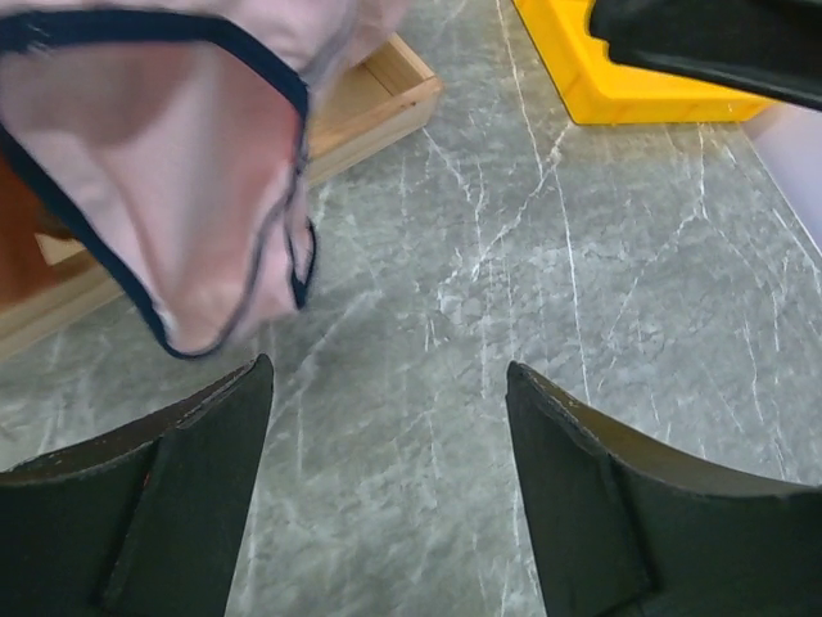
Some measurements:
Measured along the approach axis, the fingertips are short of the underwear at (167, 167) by 70 mm.
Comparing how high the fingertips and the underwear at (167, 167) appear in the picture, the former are lower.
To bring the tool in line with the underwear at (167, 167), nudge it left.
